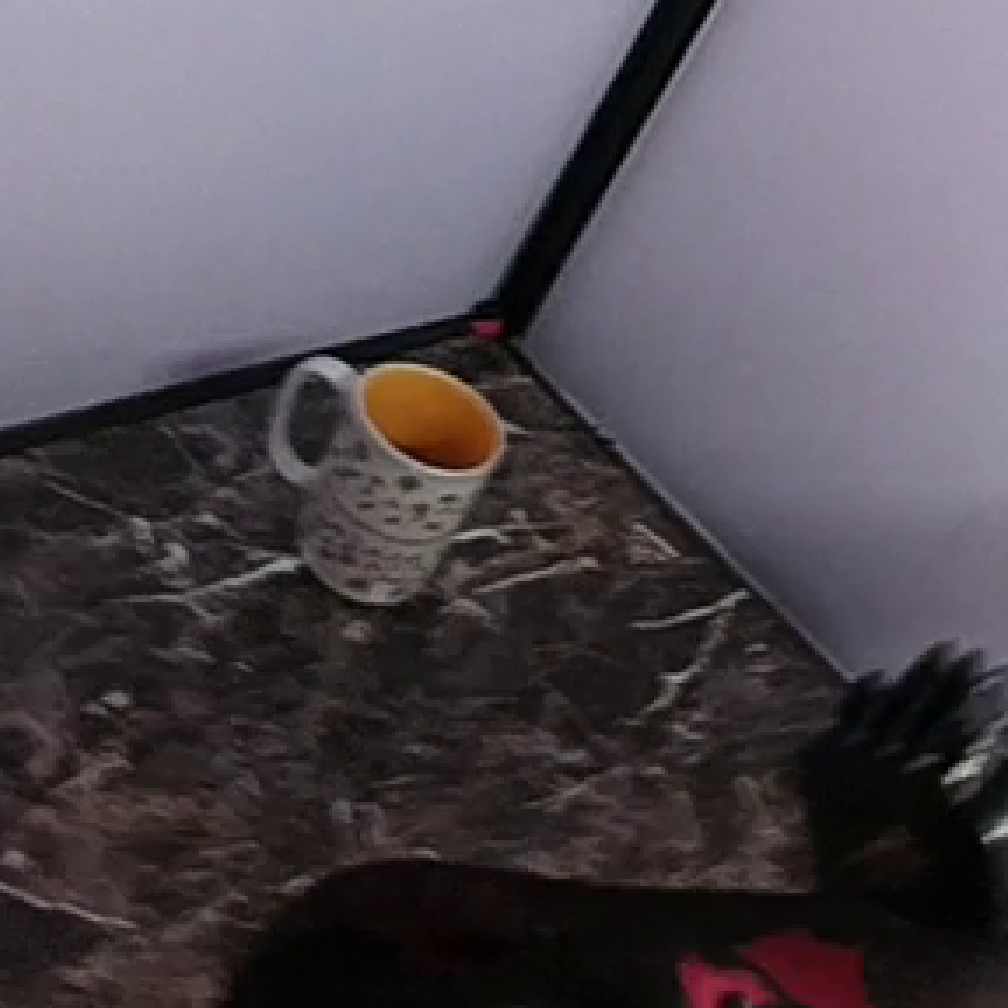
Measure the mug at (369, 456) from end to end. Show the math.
Actual size ≈ 13.2 cm
Edge pixels: (307, 561), (424, 366)
Size in the image = √((424 - 307)² + (561 - 366)²) = 227 px
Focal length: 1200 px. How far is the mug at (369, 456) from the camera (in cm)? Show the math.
Depth = focal length · actual size / size in the image = 1200 · 13.2 / 227 = 69.8 cm
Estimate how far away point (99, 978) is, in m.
0.451
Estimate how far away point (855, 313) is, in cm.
86.4
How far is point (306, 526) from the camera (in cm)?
68.0
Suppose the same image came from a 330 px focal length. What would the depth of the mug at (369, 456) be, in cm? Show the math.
Depth = focal length · actual size / size in the image = 330 · 13.2 / 227 = 19.2 cm
